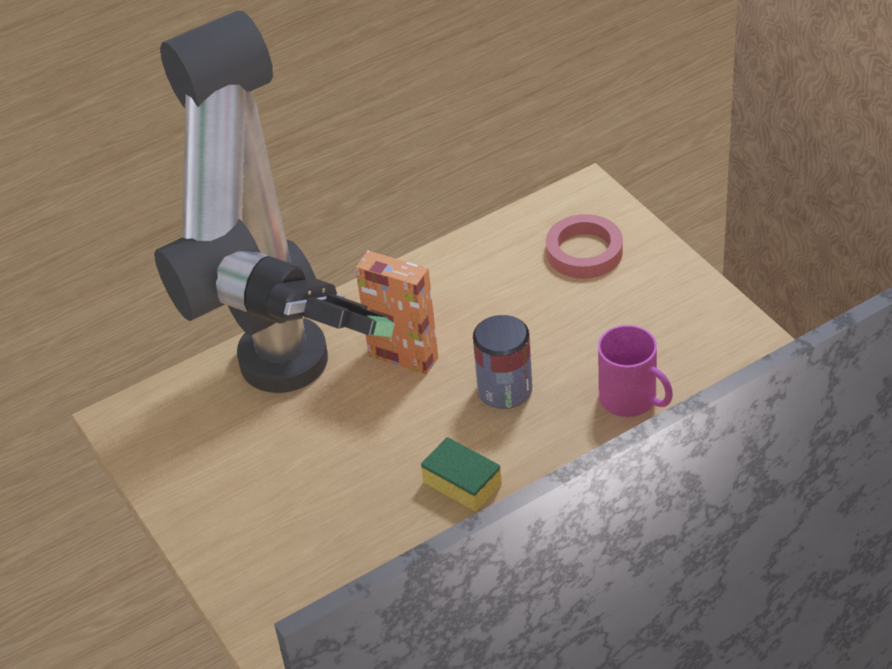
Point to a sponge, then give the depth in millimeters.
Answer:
(461, 474), 2233 millimeters

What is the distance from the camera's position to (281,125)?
14.152 ft

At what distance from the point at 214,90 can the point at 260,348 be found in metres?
0.439

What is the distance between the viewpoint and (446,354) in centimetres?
243.4

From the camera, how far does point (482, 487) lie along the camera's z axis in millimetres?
2221

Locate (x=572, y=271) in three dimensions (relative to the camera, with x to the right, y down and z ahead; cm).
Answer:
(17.9, -8.9, 251.3)

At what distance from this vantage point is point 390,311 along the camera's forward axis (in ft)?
7.714

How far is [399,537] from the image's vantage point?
2218mm

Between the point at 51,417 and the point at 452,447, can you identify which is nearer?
the point at 452,447

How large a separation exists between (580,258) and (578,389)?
23.2 cm

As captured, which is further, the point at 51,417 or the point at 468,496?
the point at 51,417

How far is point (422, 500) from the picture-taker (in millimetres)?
2257

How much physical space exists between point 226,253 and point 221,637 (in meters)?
0.464

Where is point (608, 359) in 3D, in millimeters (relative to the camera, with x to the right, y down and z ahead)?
(215, 33, 2344)

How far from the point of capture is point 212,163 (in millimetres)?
2071

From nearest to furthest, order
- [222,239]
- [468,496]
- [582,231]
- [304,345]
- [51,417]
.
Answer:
[222,239]
[468,496]
[304,345]
[582,231]
[51,417]

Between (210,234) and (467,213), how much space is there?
2002 mm

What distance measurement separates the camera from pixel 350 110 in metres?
4.337
